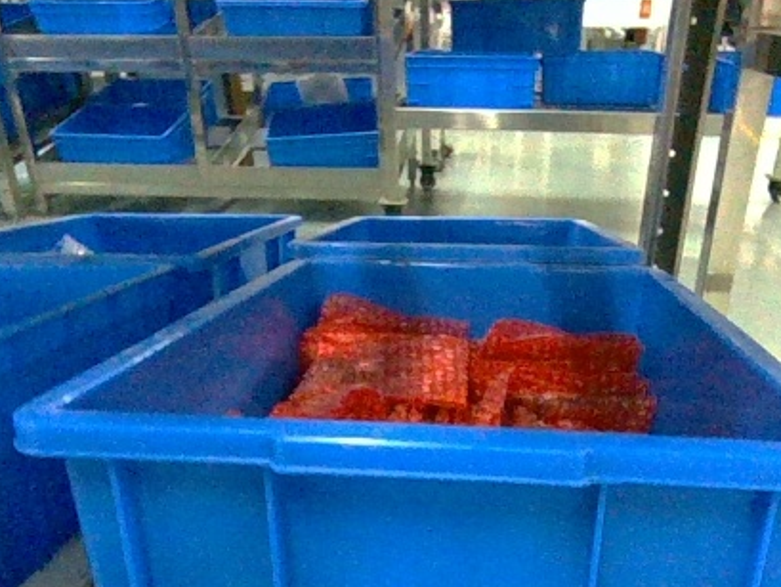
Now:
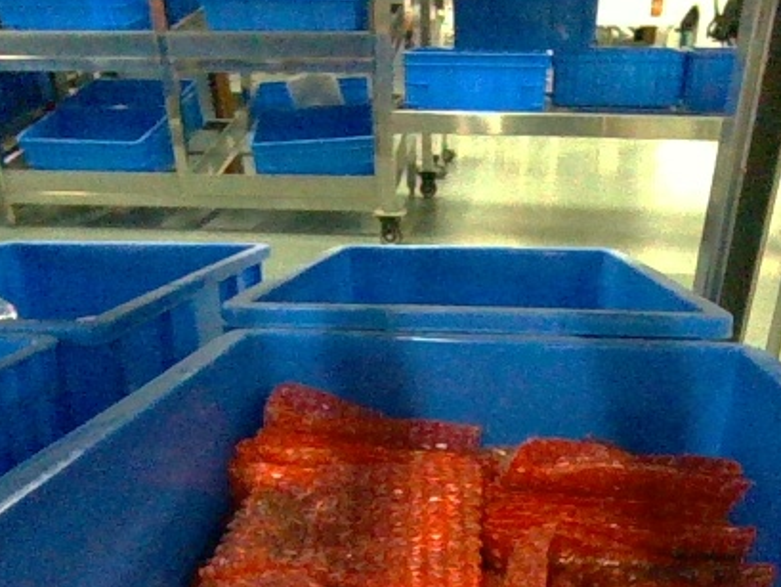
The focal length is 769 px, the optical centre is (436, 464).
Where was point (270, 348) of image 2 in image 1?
[323, 272]
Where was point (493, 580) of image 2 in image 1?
[476, 403]
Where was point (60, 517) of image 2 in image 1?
[225, 336]
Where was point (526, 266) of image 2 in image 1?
[509, 233]
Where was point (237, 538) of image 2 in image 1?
[310, 380]
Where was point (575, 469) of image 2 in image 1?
[529, 338]
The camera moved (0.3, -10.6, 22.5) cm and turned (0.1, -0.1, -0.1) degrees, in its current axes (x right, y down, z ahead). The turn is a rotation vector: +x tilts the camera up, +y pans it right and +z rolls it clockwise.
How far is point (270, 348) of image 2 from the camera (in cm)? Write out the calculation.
Same point in image 1: (323, 272)
Lens distortion: small
With the camera's turn undone = (323, 272) rotated by (-0.1, 0.1, 0.1) degrees = (325, 273)
Shift in y = 273 − 348 = -75 px
Pixels from centre = 273 − 464 = -191 px
Depth = (focal length × move down − pixels from centre × move ahead) ÷ shift = (769 × (-10.6) − (-191) × 22.5) ÷ (-75) = (-8151.4 − (-4297.5)) ÷ (-75) = -3853.9 ÷ (-75) = 51.4 cm
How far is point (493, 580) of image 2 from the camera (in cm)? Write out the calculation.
Same point in image 1: (476, 403)
Lens distortion: small
With the camera's turn undone = (476, 403) rotated by (-0.1, 0.1, 0.1) degrees = (477, 404)
Shift in y = 404 − 580 = -176 px
Pixels from centre = 404 − 464 = -60 px
Depth = (focal length × move down − pixels from centre × move ahead) ÷ shift = (769 × (-10.6) − (-60) × 22.5) ÷ (-176) = (-8151.4 − (-1350)) ÷ (-176) = -6801.4 ÷ (-176) = 38.6 cm
